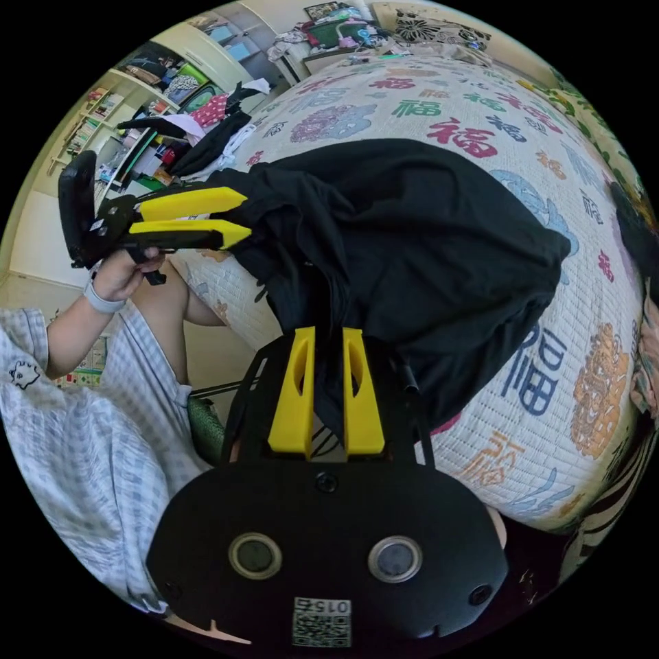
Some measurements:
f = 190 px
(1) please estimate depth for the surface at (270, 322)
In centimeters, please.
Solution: 20.0 centimeters.
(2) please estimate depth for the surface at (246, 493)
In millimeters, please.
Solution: 40 millimeters.
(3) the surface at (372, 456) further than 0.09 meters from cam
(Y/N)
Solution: N.
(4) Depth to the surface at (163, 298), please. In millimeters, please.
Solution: 263 millimeters.
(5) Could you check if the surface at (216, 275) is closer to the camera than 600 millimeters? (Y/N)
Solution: Y.
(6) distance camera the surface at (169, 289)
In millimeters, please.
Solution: 272 millimeters.
